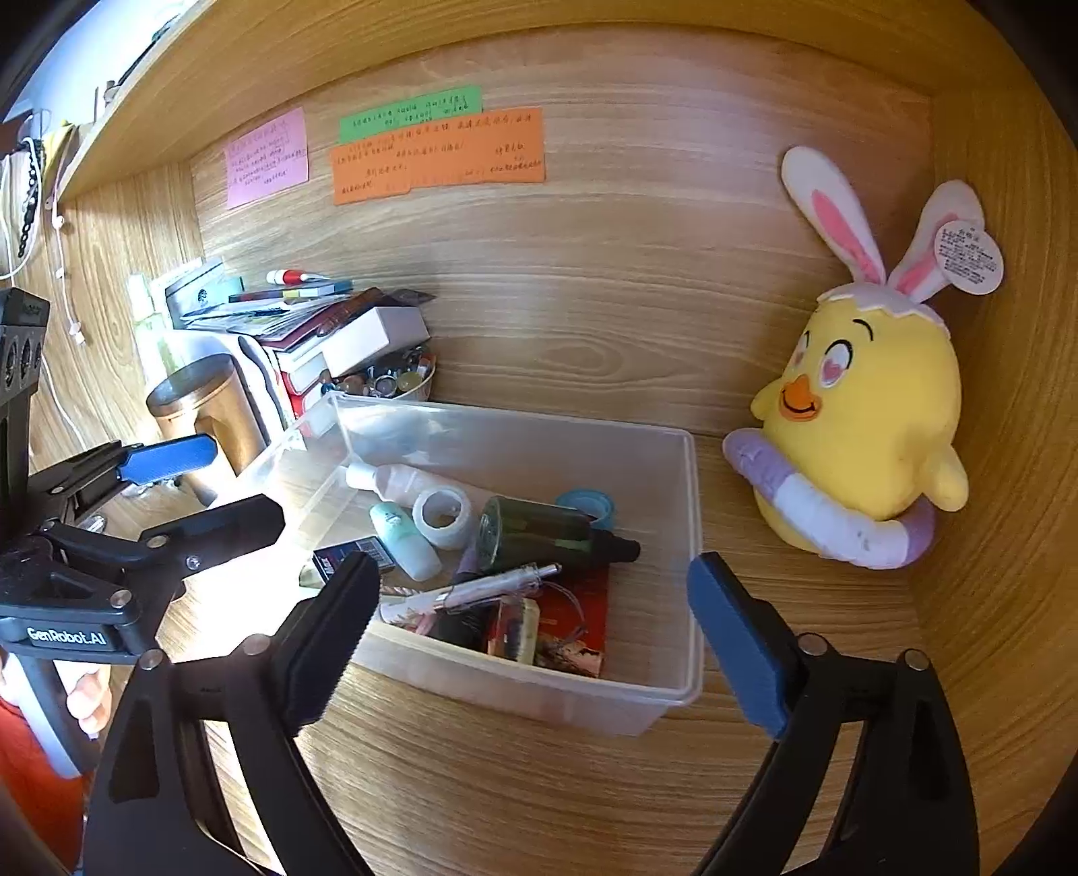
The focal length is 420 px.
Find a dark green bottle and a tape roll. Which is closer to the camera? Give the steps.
Dark green bottle: at (518, 534), depth ≈ 19.9 cm
Tape roll: at (443, 512), depth ≈ 26.2 cm
Compare the depths: 19.9 < 26.2
Closer: dark green bottle
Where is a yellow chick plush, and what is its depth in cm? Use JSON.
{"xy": [847, 451], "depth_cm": 17.5}
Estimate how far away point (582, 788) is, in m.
0.142
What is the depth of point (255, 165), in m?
0.303
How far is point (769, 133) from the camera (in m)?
0.198
